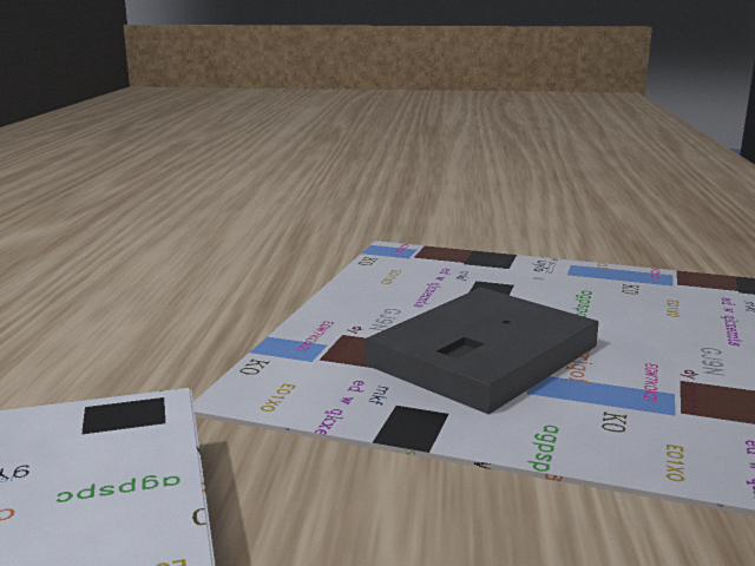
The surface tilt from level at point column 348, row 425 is 0°.
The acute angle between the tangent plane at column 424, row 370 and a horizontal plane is 90°.
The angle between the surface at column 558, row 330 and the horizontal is 0°.
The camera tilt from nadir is 70°.
